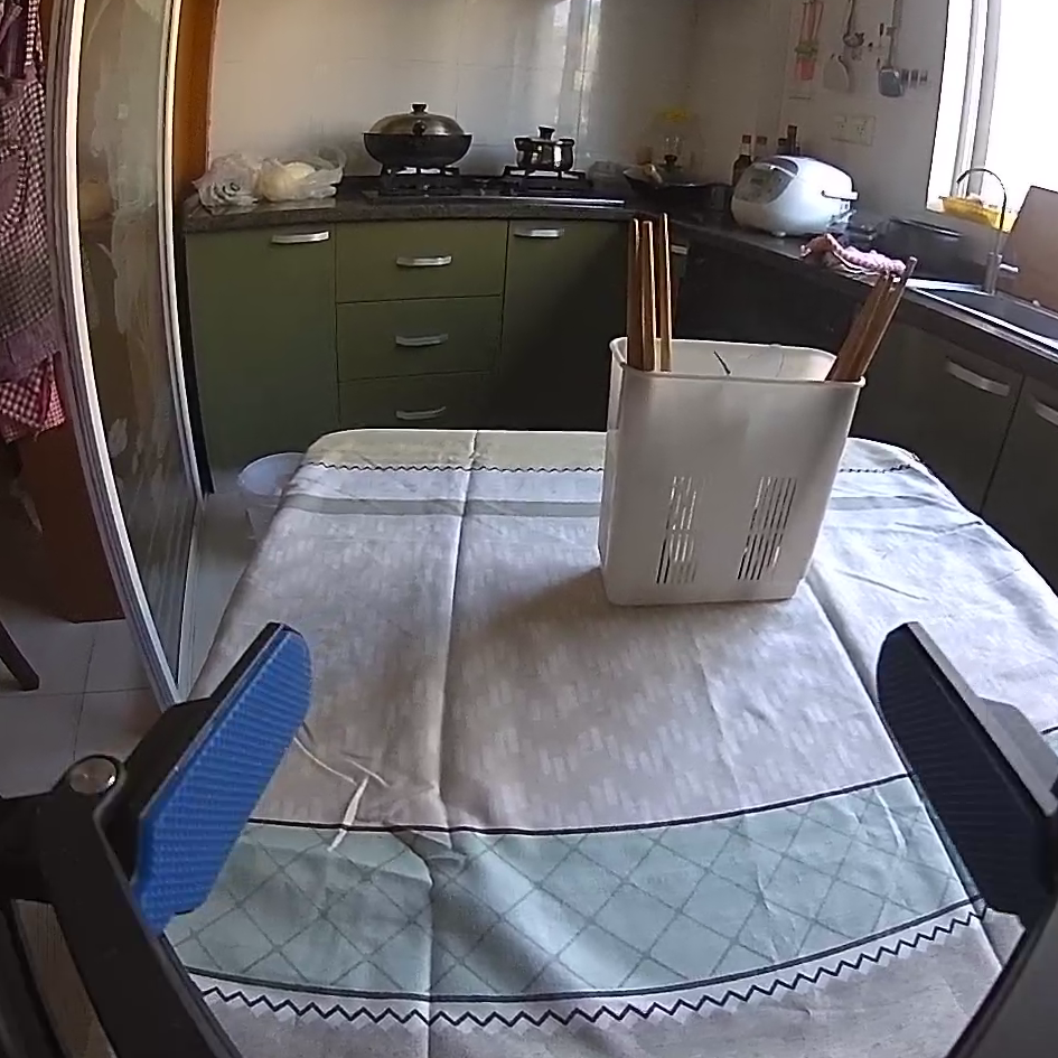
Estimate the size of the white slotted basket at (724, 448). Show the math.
Actual size ~ 16.3 cm
Edges: (721, 600), (738, 343)
Size in pixels = sqrt((738 - 721)**2 + (600 - 343)**2) = 258 px
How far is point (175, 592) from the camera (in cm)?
120.1
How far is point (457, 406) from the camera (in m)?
1.982
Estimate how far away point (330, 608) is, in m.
0.394
